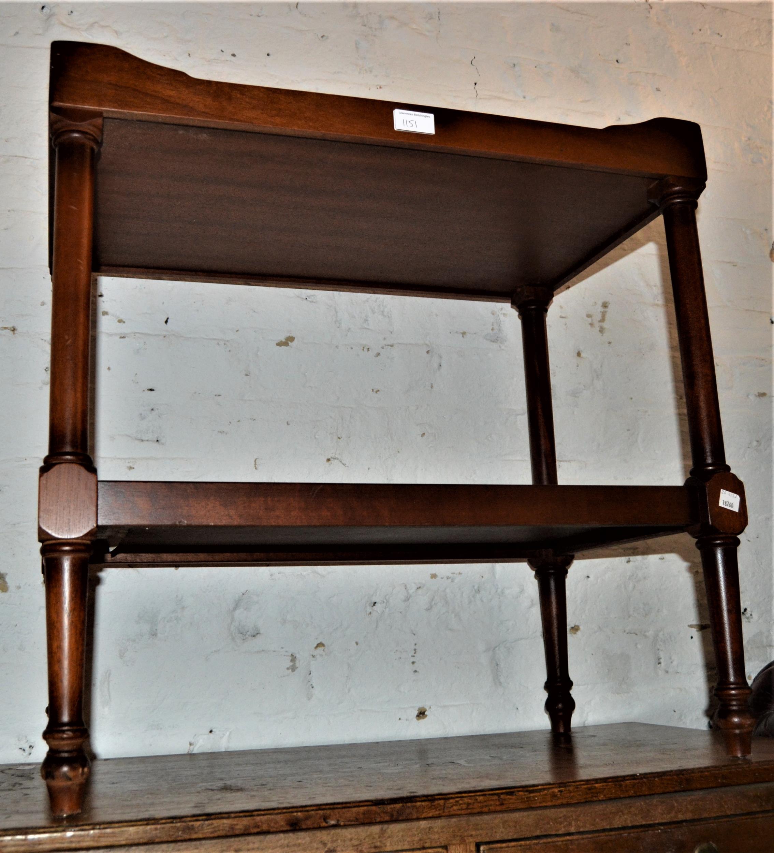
**Question:** Checking: how far is the turned table leg near (69,464) from my camera right now?
**Answer:** Roughly 99.0 centimetres

**Question:** Pick the larger object: the turned table leg near (69,464) or the turned foot of leg near (67,674).
**Answer:** The turned table leg

**Question:** Measure the straight-line distance from the lower shelf near (373,523) to the turned foot of leg near (67,674).
**Answer:** Roughly 26.2 centimetres

**Question:** Let me know the depth of the lower shelf near (373,523).
**Answer:** Roughly 106.0 centimetres

**Question:** What's the camera's distance to the turned foot of leg near (67,674)?
**Answer:** Roughly 98.3 centimetres

